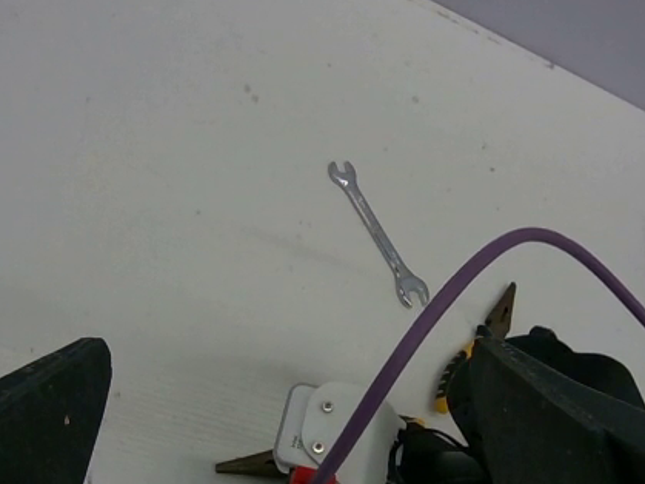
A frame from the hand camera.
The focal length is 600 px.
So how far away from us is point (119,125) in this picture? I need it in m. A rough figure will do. Depth: 0.47 meters.
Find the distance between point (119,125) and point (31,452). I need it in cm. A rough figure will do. I'd say 40 centimeters.
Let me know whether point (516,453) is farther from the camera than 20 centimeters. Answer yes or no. No
